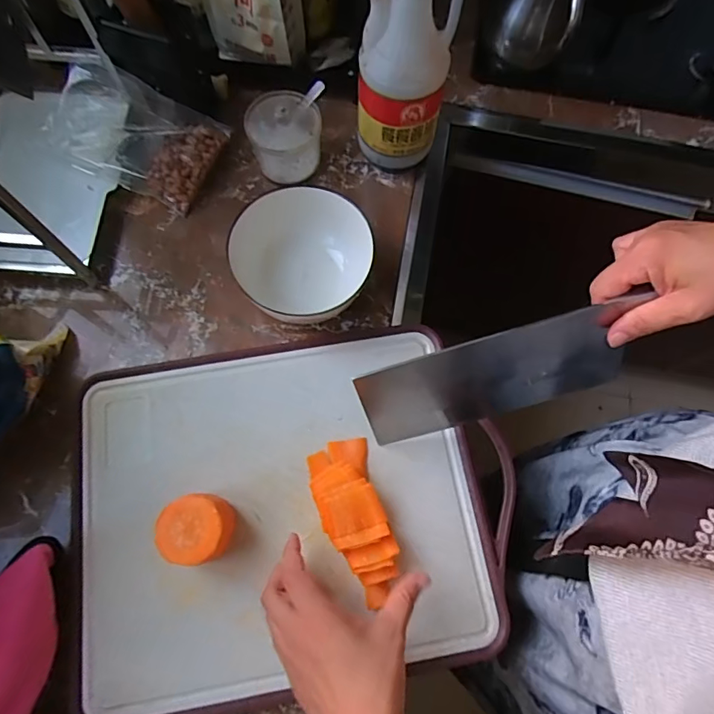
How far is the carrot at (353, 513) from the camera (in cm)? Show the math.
Edges: (330, 441), (381, 607)
True size: about 15.2 cm
Size in the image = sqrt((381 - 330)^2 + (607 - 441)^2) = 174 px
Focal length: about 470 px
Depth = focal length * true size / size in the image = 470 * 15.2 / 174 = 41.1 cm
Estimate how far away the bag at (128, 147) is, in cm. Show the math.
Edges: (60, 94), (208, 174)
True size: about 19.0 cm
Size in the image = sqrt((208 - 60)^2 + (174 - 94)^2) = 168 px
Depth = focal length * true size / size in the image = 470 * 19.0 / 168 = 53.2 cm
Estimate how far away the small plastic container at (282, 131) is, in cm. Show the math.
Edges: (282, 90), (282, 185)
True size: about 10.7 cm
Size in the image = 185 - 90 = 95 px
Depth = focal length * true size / size in the image = 470 * 10.7 / 95 = 52.9 cm
